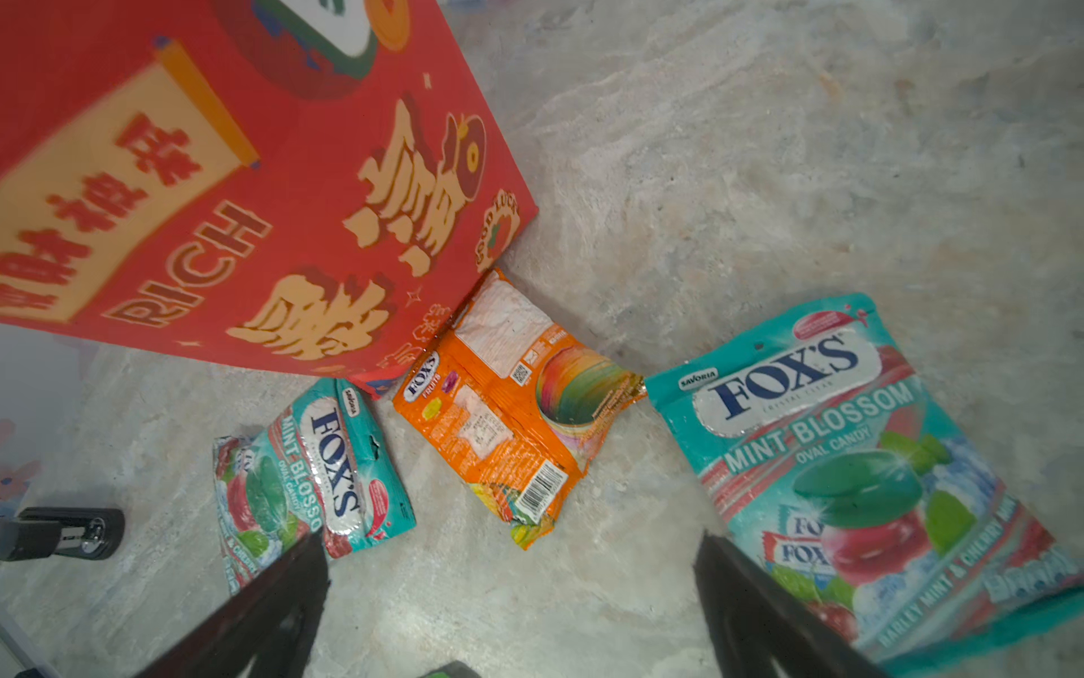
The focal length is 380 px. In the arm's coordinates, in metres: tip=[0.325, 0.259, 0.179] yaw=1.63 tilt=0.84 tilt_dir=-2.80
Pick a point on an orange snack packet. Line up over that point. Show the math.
Orange snack packet: pixel (514, 399)
Going straight down, the gripper lands at: (586, 509)
Gap right in the picture ≈ -0.039 m
Gap up in the picture ≈ 0.064 m
Picture right, in the arm's axes = (cos(yaw), sin(yaw)) = (cos(1.63), sin(1.63)) = (-0.059, 0.998)
Picture up, in the arm's axes = (-sin(yaw), cos(yaw)) = (-0.998, -0.059)
Move = gap right × picture right + gap up × picture up = -0.039 × (-0.059, 0.998) + 0.064 × (-0.998, -0.059) = (-0.062, -0.043) m
Goal = tip + move = (0.325, 0.259) + (-0.062, -0.043) = (0.263, 0.216) m
Length of the move = √((-0.062)² + (-0.043)²) = 0.075 m
Already lined up (within 0.02 m)? 0.075 ≥ 0.02, so no
